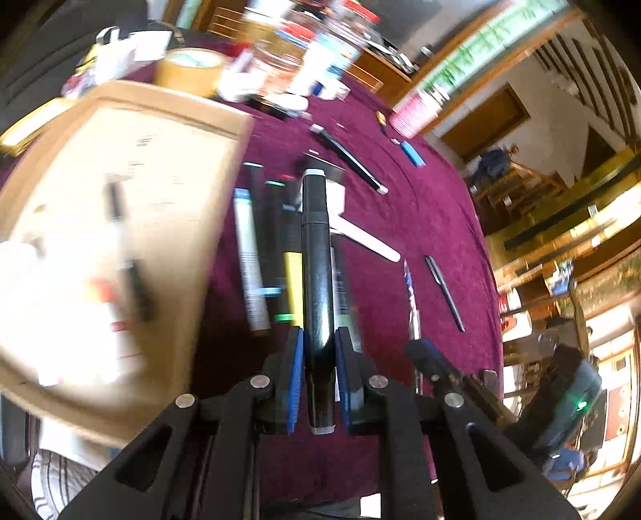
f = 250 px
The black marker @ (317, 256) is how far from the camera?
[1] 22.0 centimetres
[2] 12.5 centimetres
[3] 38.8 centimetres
[2]
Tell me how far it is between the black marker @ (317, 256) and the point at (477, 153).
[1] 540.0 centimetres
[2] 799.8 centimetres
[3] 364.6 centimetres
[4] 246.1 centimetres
[1]
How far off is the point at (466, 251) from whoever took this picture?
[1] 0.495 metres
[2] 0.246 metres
[1]
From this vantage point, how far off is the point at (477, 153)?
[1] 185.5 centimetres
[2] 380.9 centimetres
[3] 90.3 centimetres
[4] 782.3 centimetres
[2]
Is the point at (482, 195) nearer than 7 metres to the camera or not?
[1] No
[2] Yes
[2]
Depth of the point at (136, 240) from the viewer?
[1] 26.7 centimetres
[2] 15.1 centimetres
[2]
